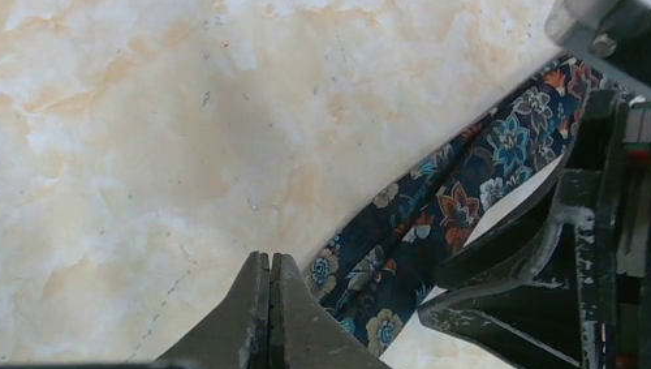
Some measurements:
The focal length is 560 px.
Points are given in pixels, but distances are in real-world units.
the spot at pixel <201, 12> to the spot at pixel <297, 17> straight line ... 53 millimetres.
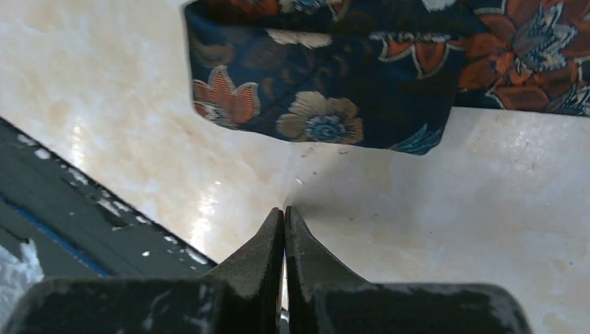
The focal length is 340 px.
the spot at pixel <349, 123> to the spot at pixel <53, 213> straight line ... 230 millimetres.
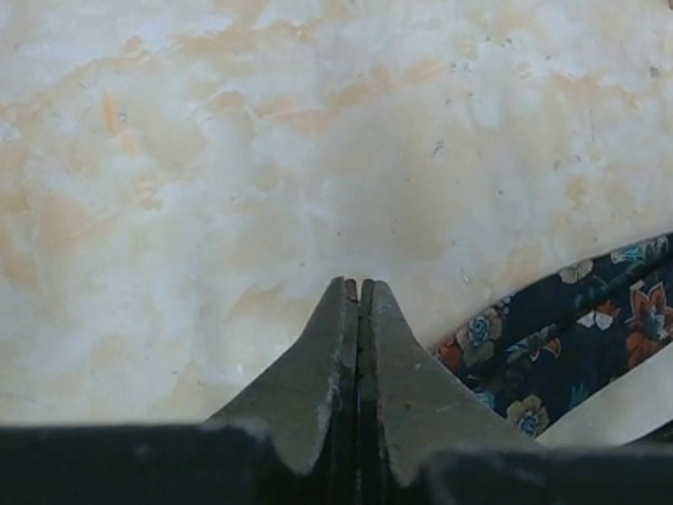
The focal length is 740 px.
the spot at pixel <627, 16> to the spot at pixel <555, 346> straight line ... 173 millimetres.
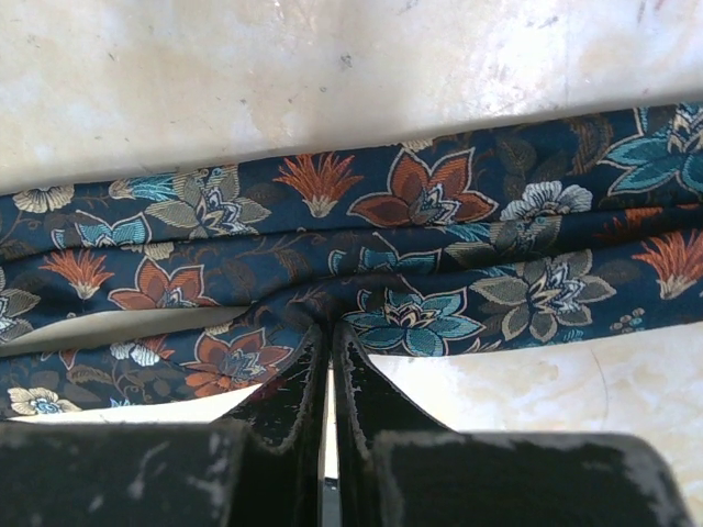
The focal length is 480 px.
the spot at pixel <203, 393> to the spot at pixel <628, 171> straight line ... 140 millimetres.
